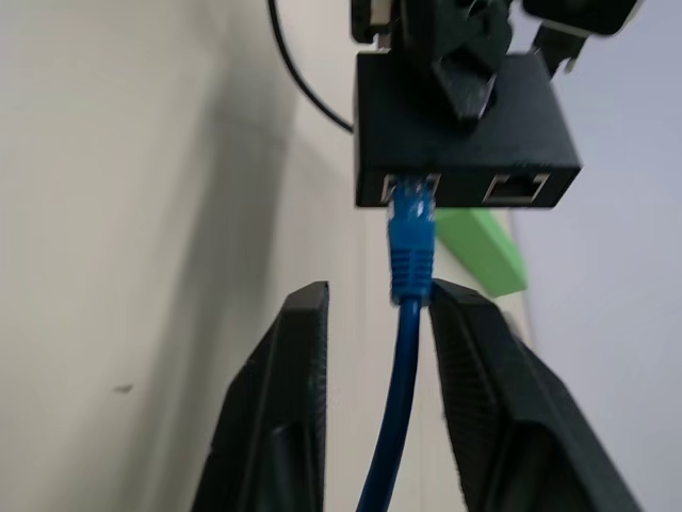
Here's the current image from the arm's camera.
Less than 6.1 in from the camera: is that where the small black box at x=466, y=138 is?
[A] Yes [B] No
A

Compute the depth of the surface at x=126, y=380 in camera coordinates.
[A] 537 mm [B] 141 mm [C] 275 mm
B

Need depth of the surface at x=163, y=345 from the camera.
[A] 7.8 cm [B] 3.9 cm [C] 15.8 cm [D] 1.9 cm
C

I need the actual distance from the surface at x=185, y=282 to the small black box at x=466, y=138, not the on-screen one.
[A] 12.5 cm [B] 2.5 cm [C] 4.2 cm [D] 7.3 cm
A

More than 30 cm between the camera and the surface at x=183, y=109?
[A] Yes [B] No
B

